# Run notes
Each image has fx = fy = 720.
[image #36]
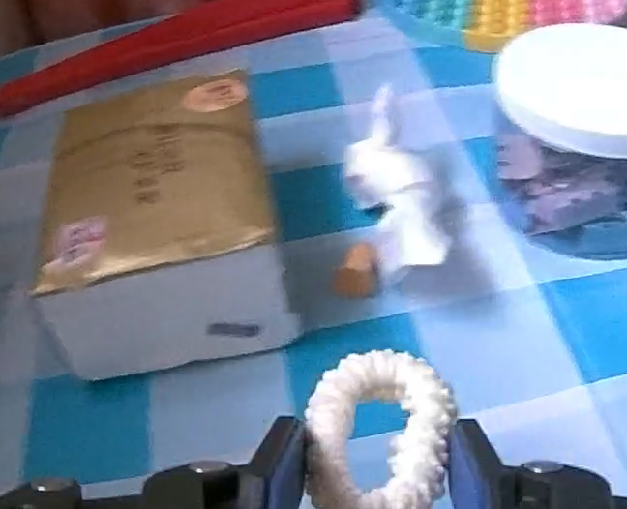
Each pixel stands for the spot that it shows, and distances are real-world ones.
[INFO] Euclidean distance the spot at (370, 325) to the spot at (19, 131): 12.0 inches
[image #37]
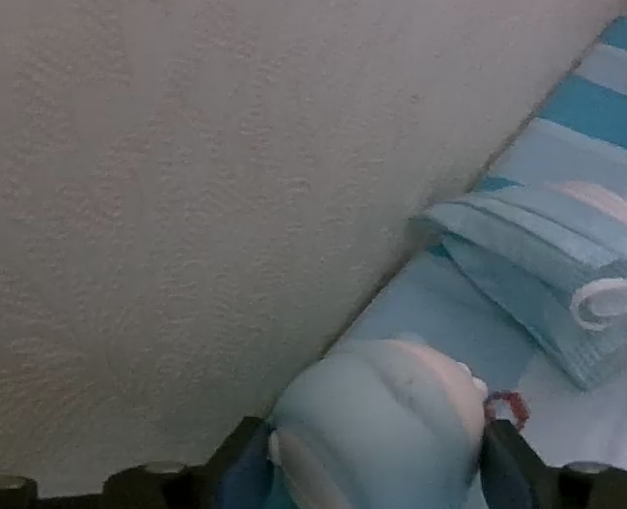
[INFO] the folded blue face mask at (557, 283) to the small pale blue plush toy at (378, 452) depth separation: 2.1 inches
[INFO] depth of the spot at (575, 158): 12.0 inches
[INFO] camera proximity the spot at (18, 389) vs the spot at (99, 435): the spot at (18, 389)
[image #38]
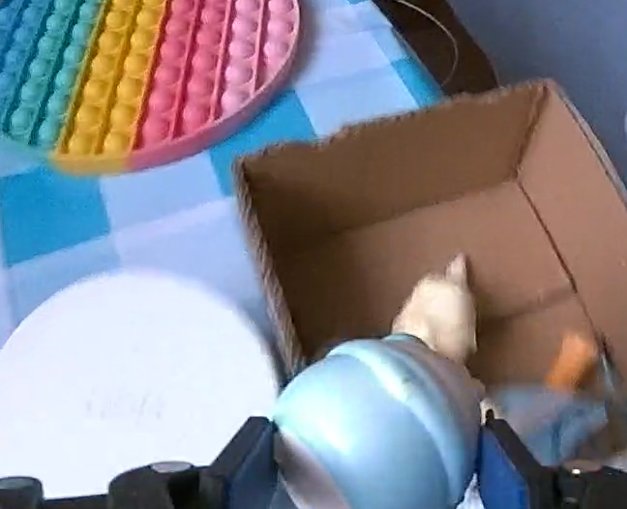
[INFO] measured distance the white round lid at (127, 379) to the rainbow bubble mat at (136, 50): 9.3 inches
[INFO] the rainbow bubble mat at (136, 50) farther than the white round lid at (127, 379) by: 6.8 inches
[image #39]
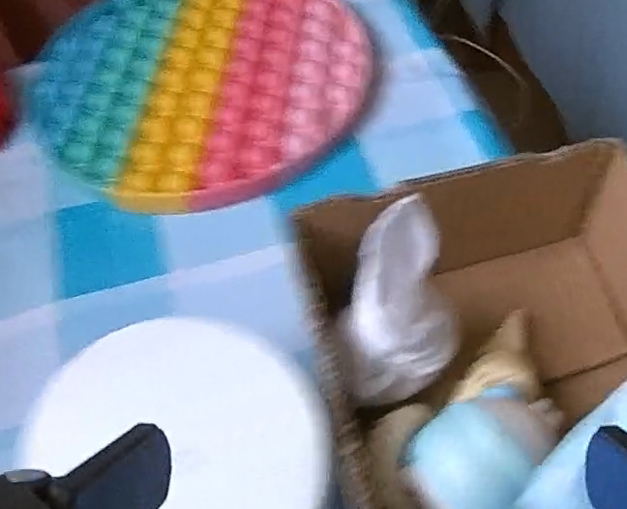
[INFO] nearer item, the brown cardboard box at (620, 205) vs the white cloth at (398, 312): the white cloth
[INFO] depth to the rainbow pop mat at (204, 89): 15.8 inches
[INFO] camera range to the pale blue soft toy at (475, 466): 8.6 inches
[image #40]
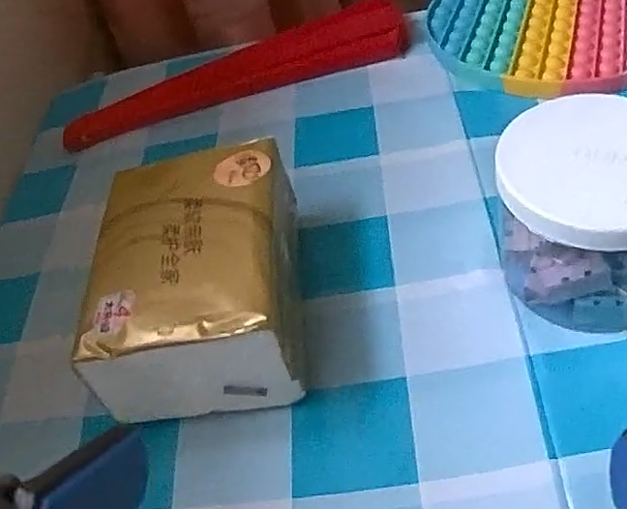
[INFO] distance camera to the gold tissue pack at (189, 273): 13.1 inches
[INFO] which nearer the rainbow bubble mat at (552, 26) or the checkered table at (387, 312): the checkered table
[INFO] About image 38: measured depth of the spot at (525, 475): 4.3 inches
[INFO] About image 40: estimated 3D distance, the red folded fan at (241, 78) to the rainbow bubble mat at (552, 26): 9.7 inches
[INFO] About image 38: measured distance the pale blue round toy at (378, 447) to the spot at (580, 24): 29.8 inches
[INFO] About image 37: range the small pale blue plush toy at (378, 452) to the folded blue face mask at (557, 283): 3.2 inches
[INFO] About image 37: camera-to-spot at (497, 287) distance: 8.8 inches
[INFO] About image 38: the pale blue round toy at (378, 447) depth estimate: 5.3 inches
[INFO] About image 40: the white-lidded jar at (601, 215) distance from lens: 11.5 inches
